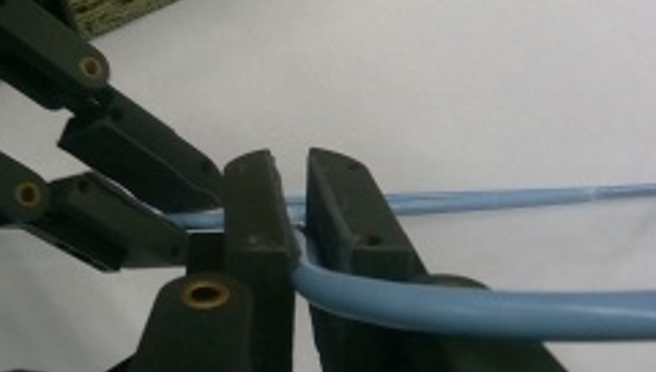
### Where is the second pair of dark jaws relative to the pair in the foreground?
The second pair is to the left of the foreground pair.

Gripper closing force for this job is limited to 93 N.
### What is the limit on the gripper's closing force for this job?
93 N

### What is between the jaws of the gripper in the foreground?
A light blue cable or tube

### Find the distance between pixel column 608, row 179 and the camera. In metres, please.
About 0.289 m.

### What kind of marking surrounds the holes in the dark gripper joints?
Gold or brass-coloured rings

